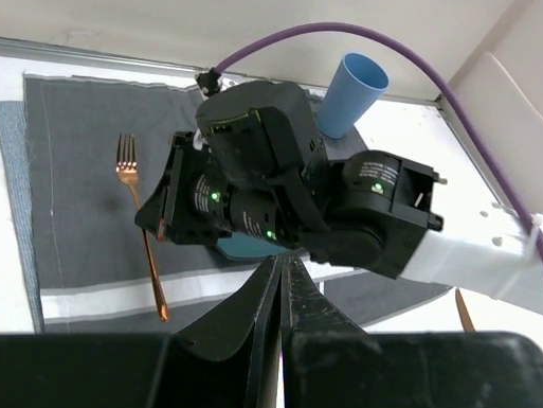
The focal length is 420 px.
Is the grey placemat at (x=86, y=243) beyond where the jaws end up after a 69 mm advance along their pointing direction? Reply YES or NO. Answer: YES
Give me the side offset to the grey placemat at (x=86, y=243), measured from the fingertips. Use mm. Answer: 216 to the left
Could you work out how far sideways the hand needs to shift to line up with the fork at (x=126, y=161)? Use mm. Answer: 197 to the left
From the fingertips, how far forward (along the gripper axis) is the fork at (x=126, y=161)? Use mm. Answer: 282
